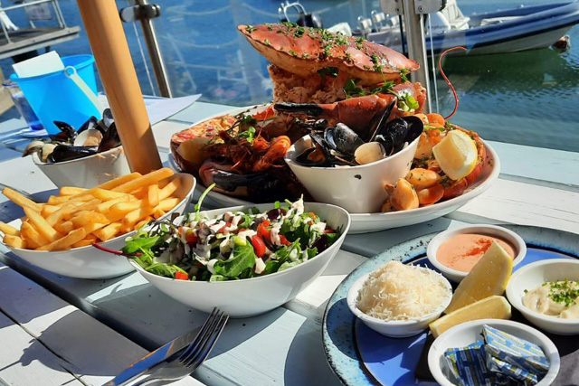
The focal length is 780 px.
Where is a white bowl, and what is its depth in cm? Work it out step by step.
Location: (260, 286)
Opposite edges: (182, 302), (345, 237)
Size in pixels = √((345 - 182)² + (302 - 237)²) = 175 px
True size ≈ 15.1 cm
Depth = focal length × true size / size in pixels = 780 × 15.1 / 175 = 67.3 cm
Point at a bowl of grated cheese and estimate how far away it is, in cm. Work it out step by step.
Location: (399, 298)
Opposite edges: (347, 304), (451, 294)
Size in pixels = √((451 - 347)² + (304 - 294)²) = 104 px
True size ≈ 8.3 cm
Depth = focal length × true size / size in pixels = 780 × 8.3 / 104 = 62.3 cm
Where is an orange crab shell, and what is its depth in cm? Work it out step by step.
Location: (326, 52)
Opposite edges: (237, 27), (416, 69)
Size in pixels = √((416 - 237)² + (69 - 27)²) = 184 px
True size ≈ 21.5 cm
Depth = focal length × true size / size in pixels = 780 × 21.5 / 184 = 91.1 cm
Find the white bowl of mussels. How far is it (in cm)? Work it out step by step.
Location: (354, 164)
Opposite edges: (298, 176), (417, 145)
Size in pixels = √((417 - 298)² + (176 - 145)²) = 123 px
True size ≈ 12.4 cm
Depth = focal length × true size / size in pixels = 780 × 12.4 / 123 = 78.6 cm
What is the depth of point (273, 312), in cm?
70.7
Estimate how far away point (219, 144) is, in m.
0.933
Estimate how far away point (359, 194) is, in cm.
77.7
